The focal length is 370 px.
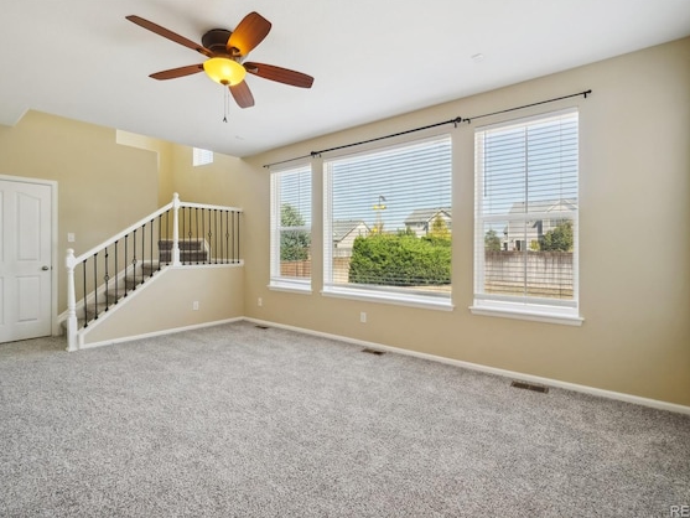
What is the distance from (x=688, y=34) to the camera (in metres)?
2.50

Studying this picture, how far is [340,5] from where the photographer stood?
2.27 meters

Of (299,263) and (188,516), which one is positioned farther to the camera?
(299,263)

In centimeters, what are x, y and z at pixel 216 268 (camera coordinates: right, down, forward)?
(-201, 14, 583)

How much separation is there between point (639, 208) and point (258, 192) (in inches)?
190

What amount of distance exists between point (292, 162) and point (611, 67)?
12.3ft

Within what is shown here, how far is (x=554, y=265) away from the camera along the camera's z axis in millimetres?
3131

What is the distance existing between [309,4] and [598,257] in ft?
9.17

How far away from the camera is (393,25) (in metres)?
2.47

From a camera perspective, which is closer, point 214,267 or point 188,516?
point 188,516

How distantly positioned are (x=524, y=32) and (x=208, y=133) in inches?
147

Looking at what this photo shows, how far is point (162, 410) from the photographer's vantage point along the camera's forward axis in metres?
2.73

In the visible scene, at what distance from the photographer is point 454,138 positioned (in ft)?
12.1

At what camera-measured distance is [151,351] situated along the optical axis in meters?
4.31

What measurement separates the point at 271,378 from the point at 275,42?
2751 millimetres

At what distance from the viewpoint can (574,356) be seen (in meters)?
3.02

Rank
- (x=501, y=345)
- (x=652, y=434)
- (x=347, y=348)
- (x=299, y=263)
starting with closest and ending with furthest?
1. (x=652, y=434)
2. (x=501, y=345)
3. (x=347, y=348)
4. (x=299, y=263)

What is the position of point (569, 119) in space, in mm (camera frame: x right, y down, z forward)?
(1882, -1170, 3052)

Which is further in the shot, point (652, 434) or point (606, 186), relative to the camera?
point (606, 186)

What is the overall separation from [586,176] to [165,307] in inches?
203

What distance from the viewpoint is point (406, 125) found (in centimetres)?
407

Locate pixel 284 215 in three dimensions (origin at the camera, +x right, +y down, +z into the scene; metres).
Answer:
(-0.91, -0.66, 5.57)

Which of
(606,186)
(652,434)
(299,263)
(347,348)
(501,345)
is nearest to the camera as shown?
(652,434)
